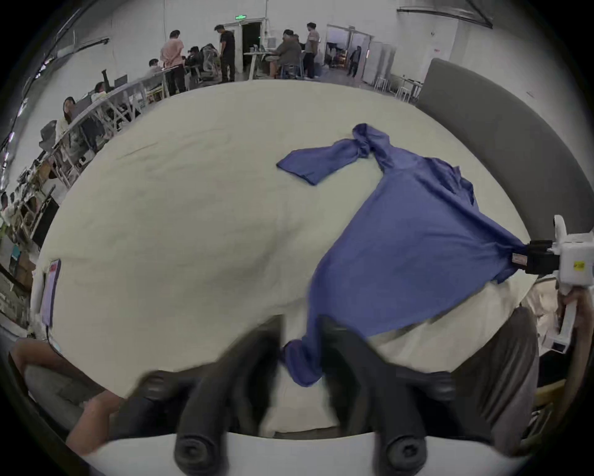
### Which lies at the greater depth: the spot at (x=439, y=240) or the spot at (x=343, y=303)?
The spot at (x=439, y=240).

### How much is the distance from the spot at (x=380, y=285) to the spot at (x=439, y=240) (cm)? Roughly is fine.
15cm.

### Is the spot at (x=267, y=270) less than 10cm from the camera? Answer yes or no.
No.

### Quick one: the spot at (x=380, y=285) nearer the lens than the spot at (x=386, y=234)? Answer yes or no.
Yes.

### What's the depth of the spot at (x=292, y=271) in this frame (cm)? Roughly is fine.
19cm.

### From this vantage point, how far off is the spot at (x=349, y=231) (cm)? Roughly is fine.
22cm.

